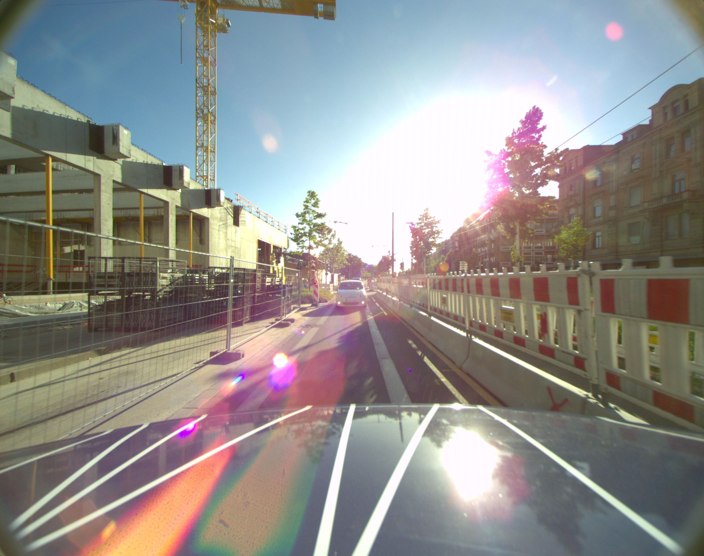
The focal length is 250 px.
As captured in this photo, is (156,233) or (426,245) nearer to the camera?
(426,245)

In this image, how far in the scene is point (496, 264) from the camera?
2545 inches

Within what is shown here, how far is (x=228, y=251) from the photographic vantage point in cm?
1958

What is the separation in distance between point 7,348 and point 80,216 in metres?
25.2

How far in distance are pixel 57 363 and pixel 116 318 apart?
1.95m

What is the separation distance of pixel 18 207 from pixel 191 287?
943 inches

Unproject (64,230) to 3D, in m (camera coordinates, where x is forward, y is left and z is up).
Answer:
(22.67, 26.50, 4.63)

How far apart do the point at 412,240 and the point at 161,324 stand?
17.8 meters

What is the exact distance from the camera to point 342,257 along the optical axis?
44.0m

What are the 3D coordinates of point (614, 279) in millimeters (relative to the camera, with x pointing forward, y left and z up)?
(28667, -30256, 149)

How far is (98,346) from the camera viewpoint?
18.3 feet

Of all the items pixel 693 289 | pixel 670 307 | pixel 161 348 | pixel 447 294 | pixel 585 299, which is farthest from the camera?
pixel 693 289

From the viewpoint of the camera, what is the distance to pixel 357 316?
10810 mm

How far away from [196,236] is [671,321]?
987 inches

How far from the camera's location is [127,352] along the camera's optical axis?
5.38 meters

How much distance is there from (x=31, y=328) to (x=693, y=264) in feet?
137

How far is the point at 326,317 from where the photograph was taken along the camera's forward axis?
10.9m

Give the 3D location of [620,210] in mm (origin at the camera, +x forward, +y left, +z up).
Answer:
(28024, -30307, 7976)

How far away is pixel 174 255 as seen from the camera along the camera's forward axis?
45.9ft

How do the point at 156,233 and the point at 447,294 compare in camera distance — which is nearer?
the point at 447,294

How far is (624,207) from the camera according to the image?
2776cm

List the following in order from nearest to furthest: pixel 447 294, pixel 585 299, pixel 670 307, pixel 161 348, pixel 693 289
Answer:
pixel 447 294
pixel 161 348
pixel 670 307
pixel 585 299
pixel 693 289
